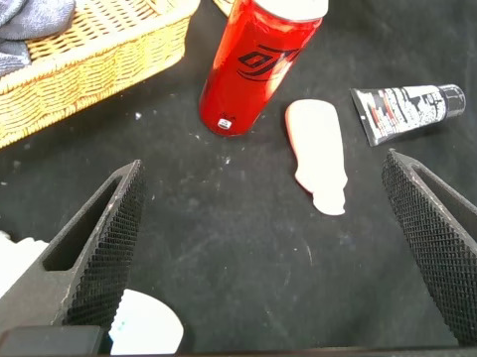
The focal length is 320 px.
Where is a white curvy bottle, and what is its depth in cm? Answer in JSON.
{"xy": [311, 114], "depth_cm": 31.8}
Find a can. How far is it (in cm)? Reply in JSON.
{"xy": [271, 25], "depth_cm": 19.1}
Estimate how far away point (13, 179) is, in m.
0.237
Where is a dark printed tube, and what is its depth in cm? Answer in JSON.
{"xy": [397, 109], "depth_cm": 37.2}
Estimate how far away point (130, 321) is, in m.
0.197
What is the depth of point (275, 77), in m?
0.237
